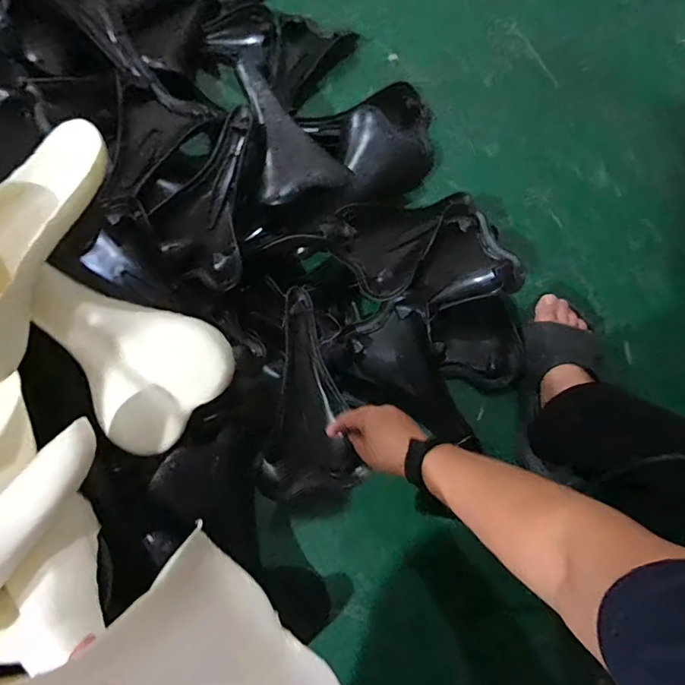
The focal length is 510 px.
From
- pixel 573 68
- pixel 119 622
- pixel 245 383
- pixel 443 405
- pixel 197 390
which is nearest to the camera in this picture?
pixel 119 622

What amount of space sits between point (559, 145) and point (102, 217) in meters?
0.705

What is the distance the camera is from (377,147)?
0.756m

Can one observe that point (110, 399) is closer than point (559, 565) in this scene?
No

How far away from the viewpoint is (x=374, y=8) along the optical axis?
3.010 feet

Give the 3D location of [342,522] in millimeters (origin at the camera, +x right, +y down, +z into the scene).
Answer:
(1, 240, 675)

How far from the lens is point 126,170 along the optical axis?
67.2 centimetres

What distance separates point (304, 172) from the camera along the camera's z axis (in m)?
0.689

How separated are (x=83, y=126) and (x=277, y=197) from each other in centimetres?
28.4

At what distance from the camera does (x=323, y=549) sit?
2.179ft

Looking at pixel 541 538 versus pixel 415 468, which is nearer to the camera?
pixel 541 538

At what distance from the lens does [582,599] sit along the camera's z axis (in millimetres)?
337

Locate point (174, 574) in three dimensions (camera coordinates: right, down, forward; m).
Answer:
(-0.117, 0.162, 0.354)

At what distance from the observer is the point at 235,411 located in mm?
606

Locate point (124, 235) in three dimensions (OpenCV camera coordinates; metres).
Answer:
(-0.258, -0.128, 0.602)

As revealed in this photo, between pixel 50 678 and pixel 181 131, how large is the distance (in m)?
0.659

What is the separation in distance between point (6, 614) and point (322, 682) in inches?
11.74

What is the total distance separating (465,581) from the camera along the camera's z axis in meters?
0.661

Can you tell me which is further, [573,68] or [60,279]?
[573,68]

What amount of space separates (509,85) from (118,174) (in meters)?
0.658

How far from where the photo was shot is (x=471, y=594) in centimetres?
65.8

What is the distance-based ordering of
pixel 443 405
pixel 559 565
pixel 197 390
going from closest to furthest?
pixel 559 565
pixel 197 390
pixel 443 405

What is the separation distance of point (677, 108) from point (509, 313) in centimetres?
56.7
